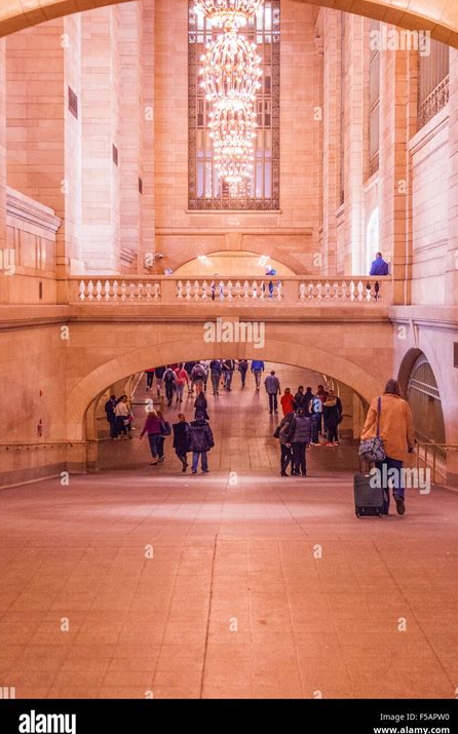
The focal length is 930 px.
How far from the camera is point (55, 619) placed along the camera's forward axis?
522 centimetres

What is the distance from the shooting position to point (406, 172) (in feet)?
58.4

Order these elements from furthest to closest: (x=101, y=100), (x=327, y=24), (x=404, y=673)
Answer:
(x=327, y=24) → (x=101, y=100) → (x=404, y=673)

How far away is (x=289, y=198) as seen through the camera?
34.9 metres

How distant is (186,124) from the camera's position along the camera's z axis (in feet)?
112

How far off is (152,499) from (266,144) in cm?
2550

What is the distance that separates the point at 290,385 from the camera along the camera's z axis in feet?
94.0

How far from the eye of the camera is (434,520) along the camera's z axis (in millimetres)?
8510

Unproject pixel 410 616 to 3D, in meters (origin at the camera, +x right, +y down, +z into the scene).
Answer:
(1.02, 1.41, 5.23)

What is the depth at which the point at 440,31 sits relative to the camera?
7.15 metres

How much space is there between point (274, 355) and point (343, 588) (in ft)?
41.9

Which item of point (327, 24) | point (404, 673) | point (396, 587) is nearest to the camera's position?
point (404, 673)

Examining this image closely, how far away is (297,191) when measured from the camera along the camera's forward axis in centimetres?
3481

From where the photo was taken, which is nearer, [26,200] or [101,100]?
[26,200]

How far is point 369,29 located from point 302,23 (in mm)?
10986

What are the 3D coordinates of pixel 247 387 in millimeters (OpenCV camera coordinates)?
(607, 655, 29597)

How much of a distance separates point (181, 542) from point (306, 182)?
29.0 metres

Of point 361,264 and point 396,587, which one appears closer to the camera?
point 396,587

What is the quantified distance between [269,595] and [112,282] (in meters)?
14.7

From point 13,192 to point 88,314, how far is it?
395 centimetres

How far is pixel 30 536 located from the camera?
7505 mm

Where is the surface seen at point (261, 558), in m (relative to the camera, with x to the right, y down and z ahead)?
(0.23, 1.34, 6.49)

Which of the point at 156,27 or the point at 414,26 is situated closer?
the point at 414,26
